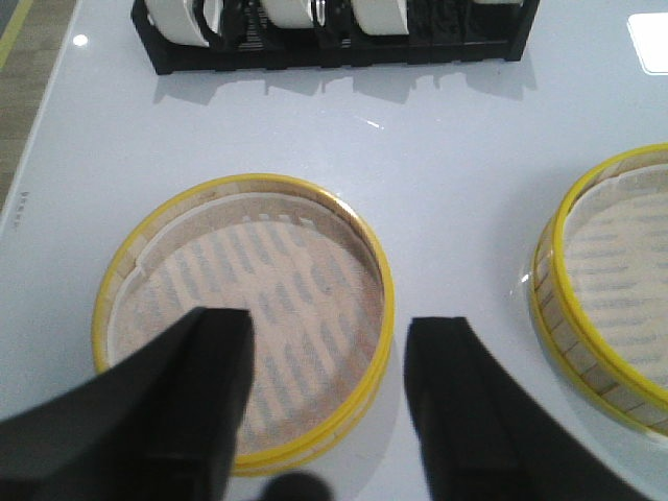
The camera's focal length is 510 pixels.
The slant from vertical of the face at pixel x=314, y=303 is 84 deg.
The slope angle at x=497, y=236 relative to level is 0 deg.
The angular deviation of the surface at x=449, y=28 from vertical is 85 deg.
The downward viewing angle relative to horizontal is 63 deg.
